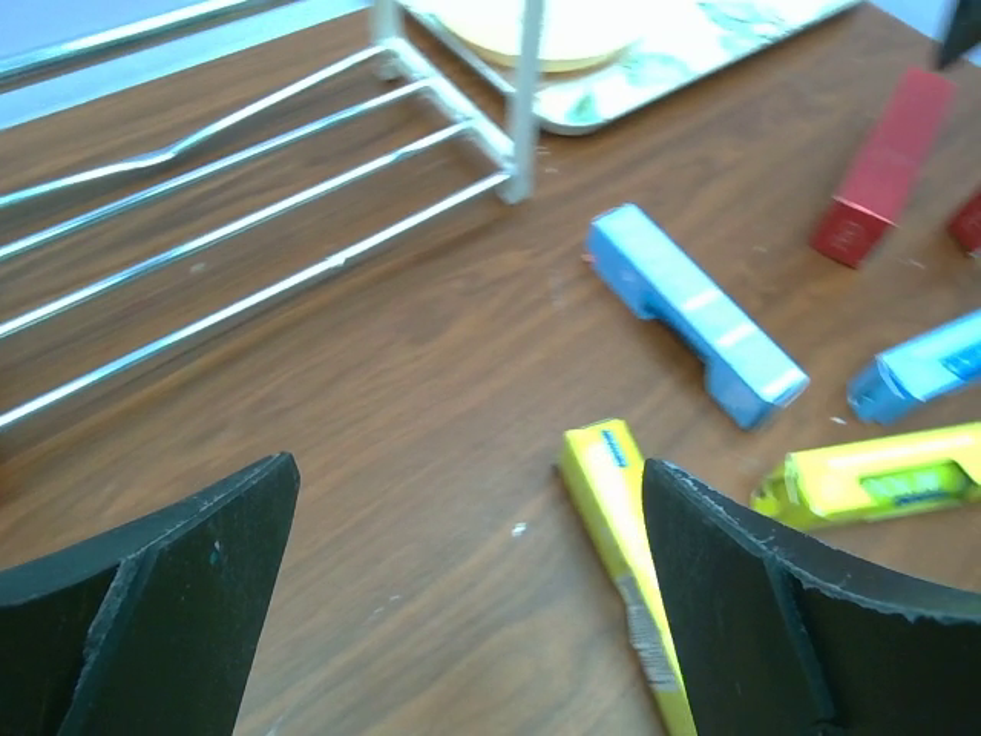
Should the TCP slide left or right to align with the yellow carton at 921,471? right
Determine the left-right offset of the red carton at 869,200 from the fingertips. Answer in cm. 26 cm right or so.
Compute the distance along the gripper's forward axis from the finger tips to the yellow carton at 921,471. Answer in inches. The yellow carton at 921,471 is 4 in ahead.
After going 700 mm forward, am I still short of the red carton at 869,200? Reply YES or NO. NO
